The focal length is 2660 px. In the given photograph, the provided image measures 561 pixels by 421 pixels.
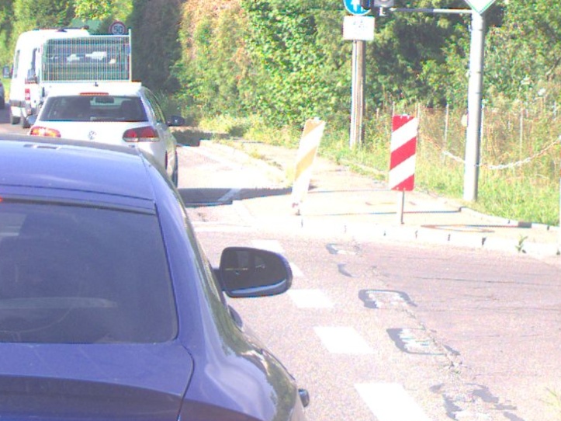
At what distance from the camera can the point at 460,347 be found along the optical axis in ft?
51.0

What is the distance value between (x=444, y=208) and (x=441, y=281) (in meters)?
9.59

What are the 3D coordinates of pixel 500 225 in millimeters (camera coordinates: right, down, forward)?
(2220, 154, 26933)

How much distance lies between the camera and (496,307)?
18.7 m

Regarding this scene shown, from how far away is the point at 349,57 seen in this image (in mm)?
56426

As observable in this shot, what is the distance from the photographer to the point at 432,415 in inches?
486

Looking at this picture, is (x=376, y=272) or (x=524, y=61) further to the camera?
(x=524, y=61)

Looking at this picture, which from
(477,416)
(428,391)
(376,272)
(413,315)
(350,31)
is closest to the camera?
(477,416)

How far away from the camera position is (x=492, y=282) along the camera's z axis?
2092cm

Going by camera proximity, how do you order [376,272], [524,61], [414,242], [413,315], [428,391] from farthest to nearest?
[524,61]
[414,242]
[376,272]
[413,315]
[428,391]

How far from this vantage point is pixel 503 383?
45.4ft

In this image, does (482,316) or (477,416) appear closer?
(477,416)

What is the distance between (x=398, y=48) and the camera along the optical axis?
53.5 metres

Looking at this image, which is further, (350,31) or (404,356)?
(350,31)

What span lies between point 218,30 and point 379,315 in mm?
55751

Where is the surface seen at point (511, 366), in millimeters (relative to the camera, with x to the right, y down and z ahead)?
(1268, 846, 14644)

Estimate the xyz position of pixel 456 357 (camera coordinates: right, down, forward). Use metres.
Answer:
(0.99, 0.82, 14.96)

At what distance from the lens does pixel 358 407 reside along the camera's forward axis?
12.8 metres

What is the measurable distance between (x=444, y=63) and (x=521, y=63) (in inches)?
357

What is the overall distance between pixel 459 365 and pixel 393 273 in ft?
23.5

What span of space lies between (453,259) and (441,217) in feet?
14.9

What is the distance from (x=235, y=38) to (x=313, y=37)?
14.9 metres

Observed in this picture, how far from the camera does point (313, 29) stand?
58.4 meters
